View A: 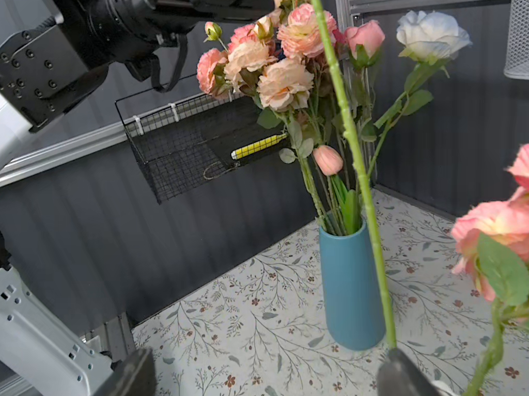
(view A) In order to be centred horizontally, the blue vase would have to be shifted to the left.
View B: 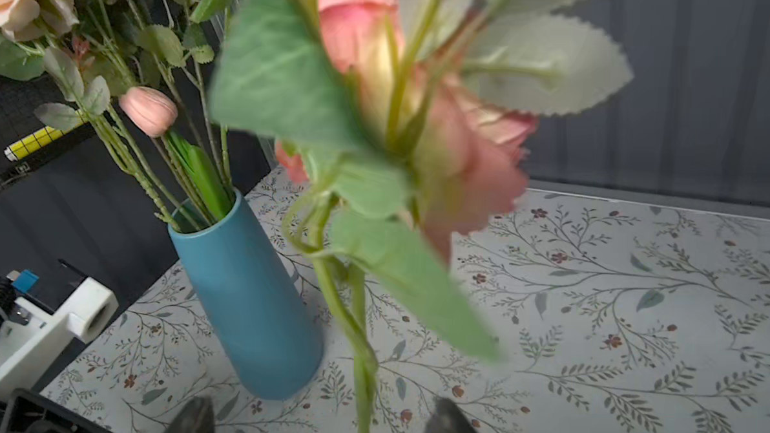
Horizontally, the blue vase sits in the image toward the left.
